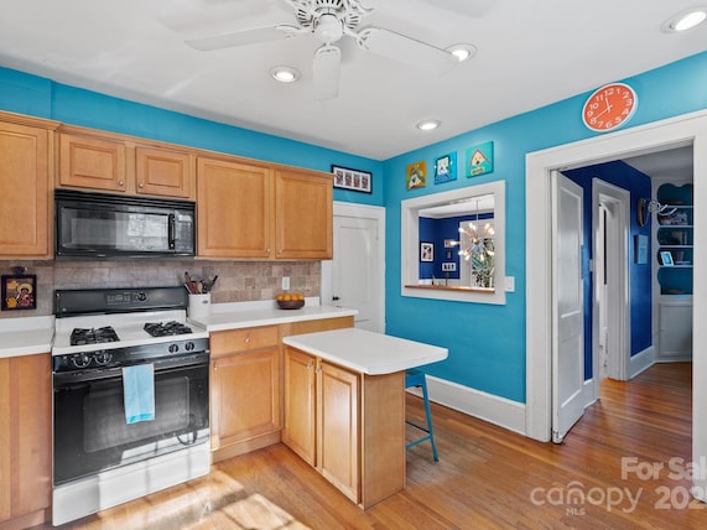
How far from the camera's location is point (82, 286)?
259 centimetres

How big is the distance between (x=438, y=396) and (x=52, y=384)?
10.0 feet

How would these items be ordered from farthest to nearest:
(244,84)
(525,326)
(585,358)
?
(585,358) → (525,326) → (244,84)

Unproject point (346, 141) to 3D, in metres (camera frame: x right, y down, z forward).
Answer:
(-0.07, -1.22, 3.75)

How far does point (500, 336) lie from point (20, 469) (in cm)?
327

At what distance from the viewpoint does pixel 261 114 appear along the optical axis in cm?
307

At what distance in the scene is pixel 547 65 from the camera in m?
2.31

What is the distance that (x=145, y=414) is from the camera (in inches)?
85.7

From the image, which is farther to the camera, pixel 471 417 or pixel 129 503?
pixel 471 417

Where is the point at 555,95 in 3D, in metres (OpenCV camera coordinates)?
(1.45, -1.21, 2.72)

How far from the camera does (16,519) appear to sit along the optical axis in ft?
6.42

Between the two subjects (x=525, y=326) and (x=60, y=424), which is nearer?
(x=60, y=424)

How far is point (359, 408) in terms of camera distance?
2047mm

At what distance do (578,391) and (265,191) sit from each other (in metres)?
3.20

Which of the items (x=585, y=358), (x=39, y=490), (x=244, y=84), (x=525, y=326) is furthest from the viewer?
(x=585, y=358)

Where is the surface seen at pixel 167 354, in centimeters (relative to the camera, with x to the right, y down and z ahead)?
(-113, 55, 231)

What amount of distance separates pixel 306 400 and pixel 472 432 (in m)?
1.46

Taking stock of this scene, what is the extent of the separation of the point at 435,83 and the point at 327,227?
5.02ft

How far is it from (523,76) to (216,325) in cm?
260

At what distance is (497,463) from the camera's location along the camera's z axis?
2579 millimetres

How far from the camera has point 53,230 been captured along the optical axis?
2.26m

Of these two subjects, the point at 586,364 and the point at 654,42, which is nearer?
the point at 654,42

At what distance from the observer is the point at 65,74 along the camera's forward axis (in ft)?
7.91
